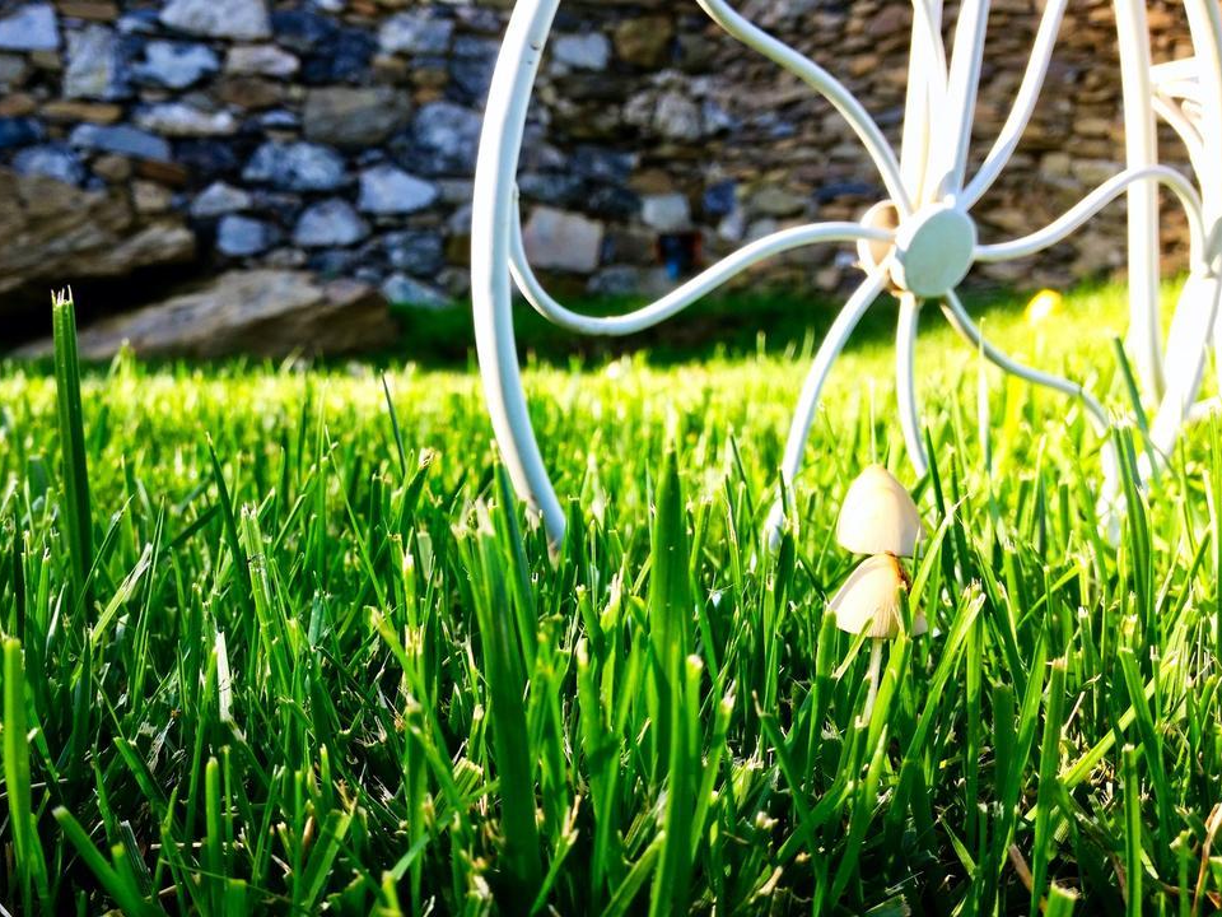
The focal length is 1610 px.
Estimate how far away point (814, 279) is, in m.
3.130
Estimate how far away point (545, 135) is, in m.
3.159
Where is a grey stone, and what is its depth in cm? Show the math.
Pixel: (245, 319)
Edge pixels: (23, 352), (385, 308)
Span in the image = √((385 - 23)² + (352 - 308)²) = 365 px
Actual span ≈ 58.0 cm
Depth = focal length × actual span / span in the image = 1610 × 58.0 / 365 = 255.8 cm
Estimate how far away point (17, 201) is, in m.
2.633
